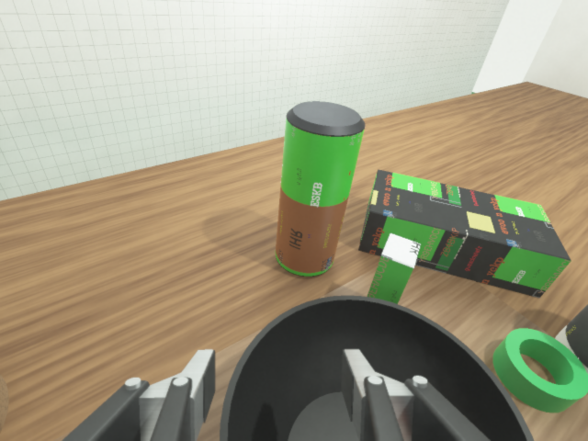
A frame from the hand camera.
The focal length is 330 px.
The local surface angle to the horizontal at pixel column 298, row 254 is 90 deg.
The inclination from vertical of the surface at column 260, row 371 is 21 deg.
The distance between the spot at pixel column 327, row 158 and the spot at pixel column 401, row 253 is 8 cm.
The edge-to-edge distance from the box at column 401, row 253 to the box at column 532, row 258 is 5 cm.
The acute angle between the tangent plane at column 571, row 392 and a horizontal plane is 0 deg.
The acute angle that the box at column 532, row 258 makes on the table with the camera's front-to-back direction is 78 deg.
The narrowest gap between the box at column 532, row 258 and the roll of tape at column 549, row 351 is 6 cm.
